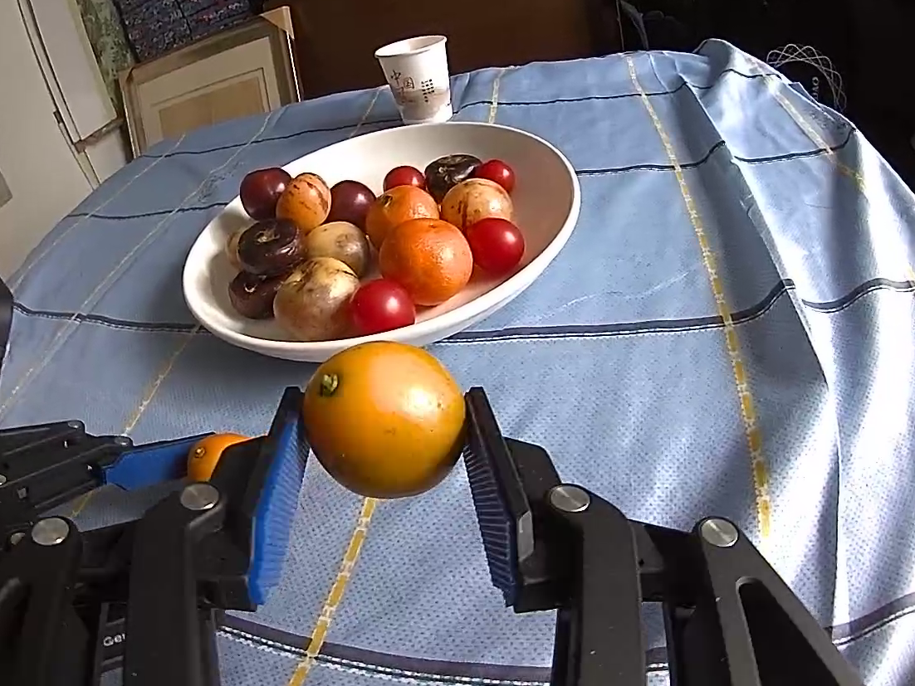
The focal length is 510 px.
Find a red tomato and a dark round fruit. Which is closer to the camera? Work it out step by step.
Red tomato: at (381, 304), depth ~ 23.7 cm
Dark round fruit: at (261, 188), depth ~ 33.9 cm
Comparison: 23.7 < 33.9
Closer to the camera: red tomato
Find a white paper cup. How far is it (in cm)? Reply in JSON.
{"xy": [413, 65], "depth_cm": 46.6}
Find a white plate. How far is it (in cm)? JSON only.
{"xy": [547, 199], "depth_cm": 30.4}
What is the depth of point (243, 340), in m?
0.241
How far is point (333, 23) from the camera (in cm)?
127.4
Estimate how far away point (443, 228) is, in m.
0.260
